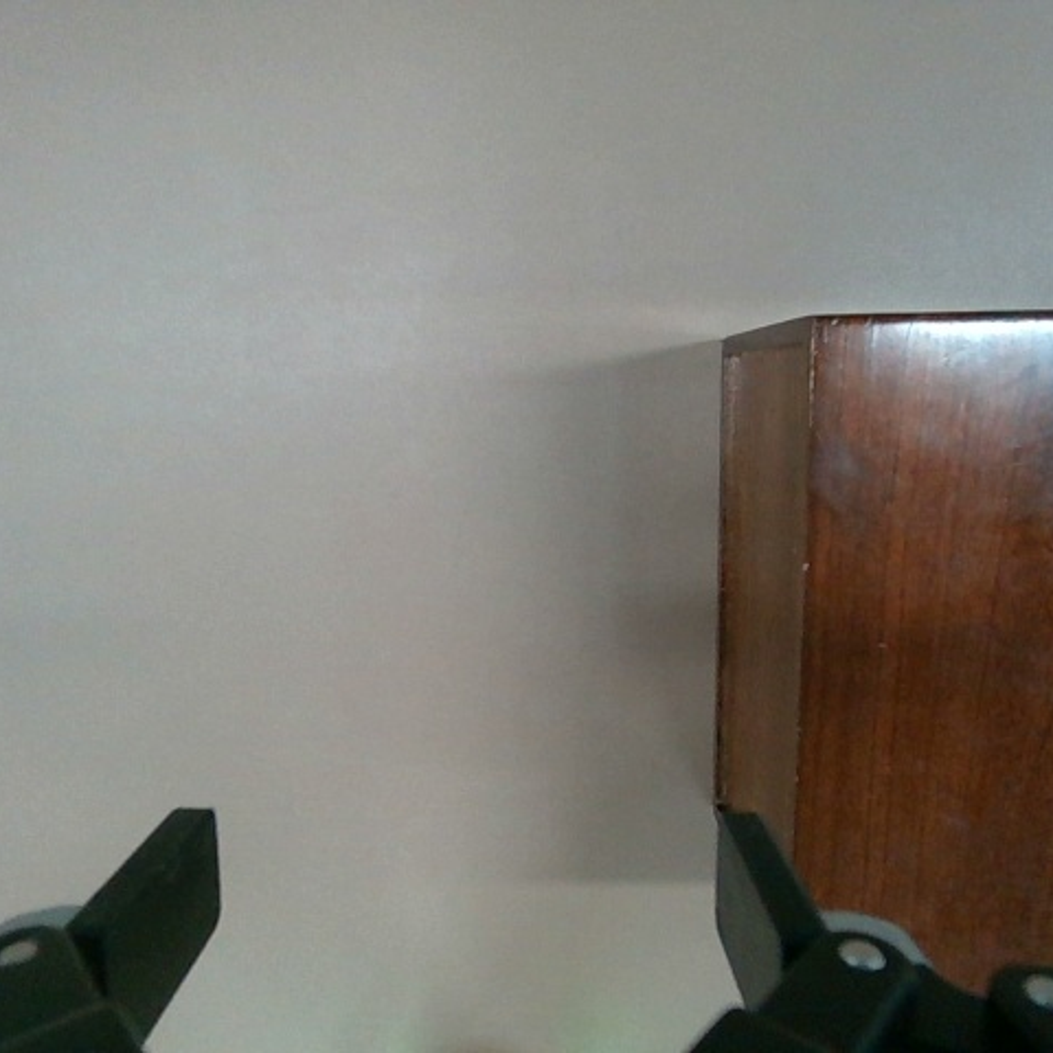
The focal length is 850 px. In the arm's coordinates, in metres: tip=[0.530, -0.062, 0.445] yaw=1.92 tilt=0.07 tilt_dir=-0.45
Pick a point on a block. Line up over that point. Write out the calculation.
Block: at (968, 536)
Where the gripper would land: (538, 536)
Error right in the picture ≈ 0.205 m
Error up in the picture ≈ 0.028 m
Picture right, in the arm's axes = (cos(yaw), sin(yaw)) = (cos(1.92), sin(1.92)) = (-0.342, 0.940)
Picture up, in the arm's axes = (-sin(yaw), cos(yaw)) = (-0.940, -0.342)
Move = error right · picture right + error up · picture up = 0.205 · (-0.342, 0.940) + 0.028 · (-0.940, -0.342) = (-0.096, 0.183) m
Target = tip + move = (0.530, -0.062) + (-0.096, 0.183) = (0.434, 0.121) m
Distance to move = √((-0.096)² + 0.183²) = 0.207 m
Lined up before the move (within 0.02 m)? 0.207 ≥ 0.02, so no
